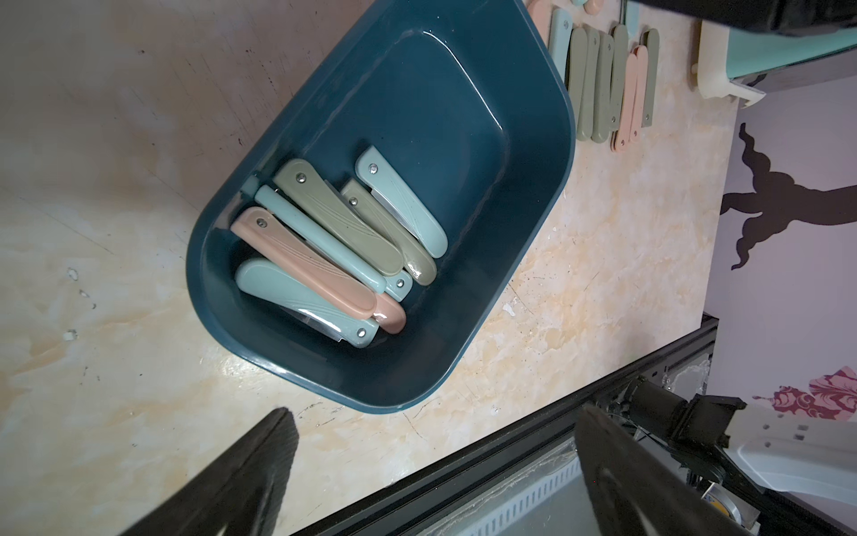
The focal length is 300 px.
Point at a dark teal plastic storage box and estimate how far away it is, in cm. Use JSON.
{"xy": [438, 84], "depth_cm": 22.9}
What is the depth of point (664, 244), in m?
0.462
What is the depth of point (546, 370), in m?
0.365
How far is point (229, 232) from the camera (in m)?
0.159
